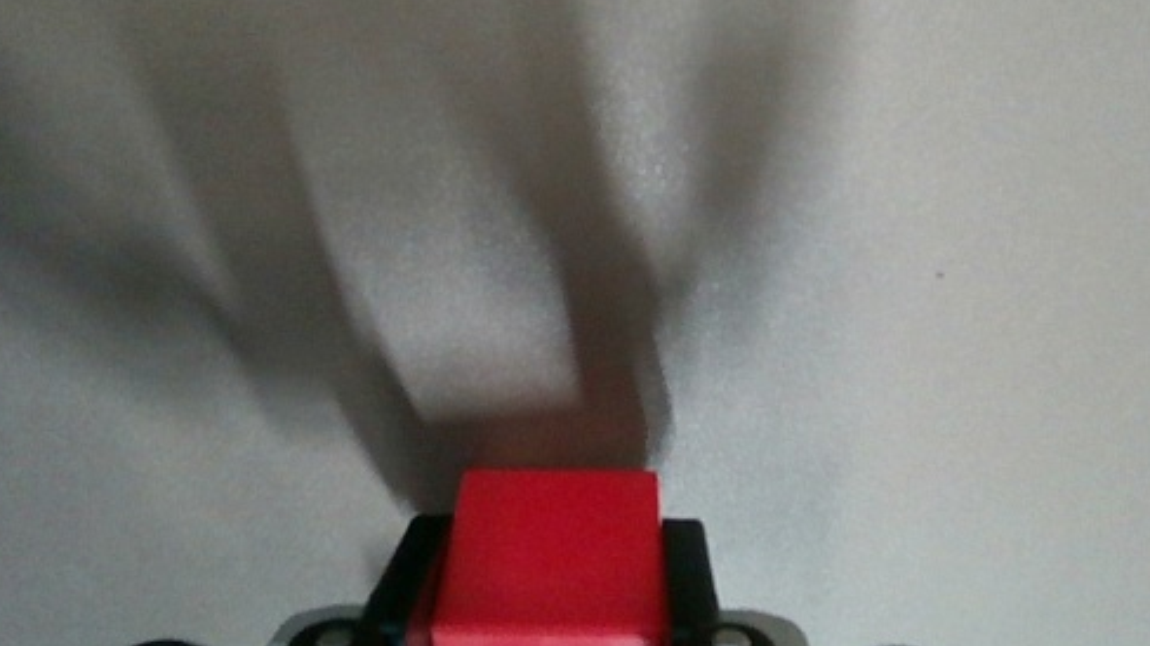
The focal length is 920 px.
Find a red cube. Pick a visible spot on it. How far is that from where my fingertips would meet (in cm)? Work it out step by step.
Where the fingertips would meet: pixel (555, 610), depth ≈ 16.4 cm
Red cube: pixel (550, 621), depth ≈ 12.9 cm
Forward = object depth - fingertip depth = 12.9 - 16.4 = -3.5 cm
Right of the fingertips ≈ 0.1 cm
Down from the fingertips ≈ -1.2 cm
Straight-line distance = sqrt(forward^2 + right^2 + down^2) = sqrt((-3.5)^2 + 0.1^2 + (-1.2)^2) = 3.7 cm
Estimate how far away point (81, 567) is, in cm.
16.0
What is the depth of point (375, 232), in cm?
12.9
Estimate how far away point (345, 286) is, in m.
0.134
